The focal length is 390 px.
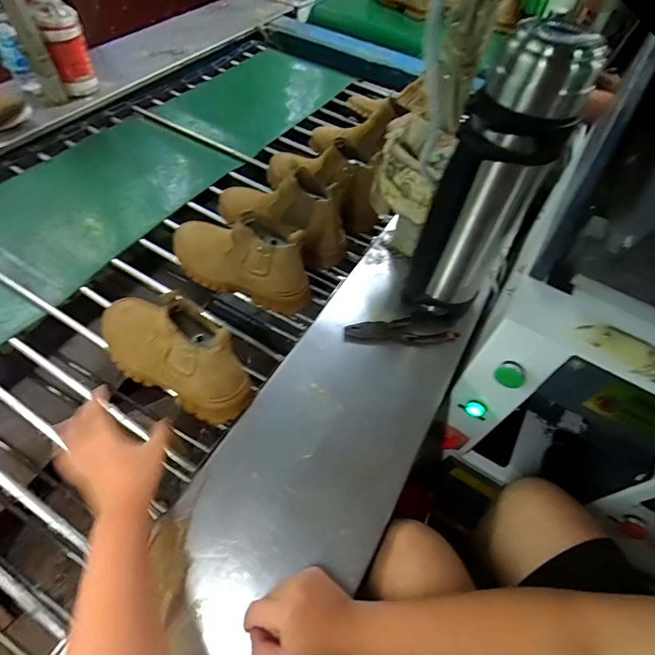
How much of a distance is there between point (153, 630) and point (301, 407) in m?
0.29

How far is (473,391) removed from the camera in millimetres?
659

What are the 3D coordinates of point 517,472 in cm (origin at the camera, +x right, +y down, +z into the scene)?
(39.0, 29.8, 79.4)

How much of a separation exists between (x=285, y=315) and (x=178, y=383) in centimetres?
23.4

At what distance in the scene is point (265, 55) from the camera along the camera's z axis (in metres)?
1.43

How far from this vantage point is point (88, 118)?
105.5 centimetres

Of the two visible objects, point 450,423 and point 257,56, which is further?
point 257,56

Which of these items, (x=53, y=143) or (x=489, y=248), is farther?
(x=53, y=143)

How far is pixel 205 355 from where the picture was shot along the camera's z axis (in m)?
0.50

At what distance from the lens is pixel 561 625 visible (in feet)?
1.05

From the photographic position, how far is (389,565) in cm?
46.6

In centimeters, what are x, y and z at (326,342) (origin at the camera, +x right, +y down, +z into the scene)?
(-0.2, 2.5, 63.1)

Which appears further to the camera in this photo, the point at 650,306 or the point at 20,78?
the point at 20,78

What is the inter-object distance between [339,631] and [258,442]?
0.24 metres

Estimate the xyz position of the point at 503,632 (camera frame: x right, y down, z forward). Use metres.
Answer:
(0.155, 0.267, 0.337)

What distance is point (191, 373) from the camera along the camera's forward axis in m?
0.53

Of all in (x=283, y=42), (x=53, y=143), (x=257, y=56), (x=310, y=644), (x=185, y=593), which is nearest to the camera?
(x=310, y=644)

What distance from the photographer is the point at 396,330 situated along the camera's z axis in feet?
2.14

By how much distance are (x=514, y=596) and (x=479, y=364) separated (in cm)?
32.8

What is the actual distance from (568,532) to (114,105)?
1.40 meters

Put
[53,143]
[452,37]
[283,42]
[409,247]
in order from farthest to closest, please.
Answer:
[283,42], [53,143], [409,247], [452,37]

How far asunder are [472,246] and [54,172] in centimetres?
100.0

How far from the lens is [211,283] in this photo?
0.73 m
